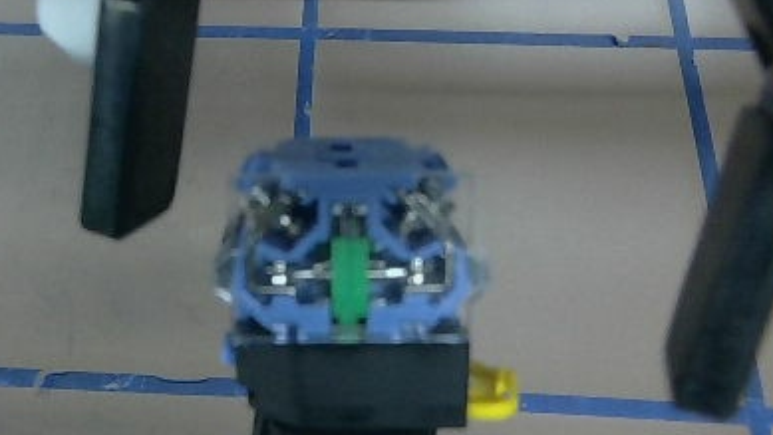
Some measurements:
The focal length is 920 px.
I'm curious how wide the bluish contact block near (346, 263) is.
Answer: about 3.3 cm
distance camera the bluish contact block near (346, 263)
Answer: about 12.4 cm
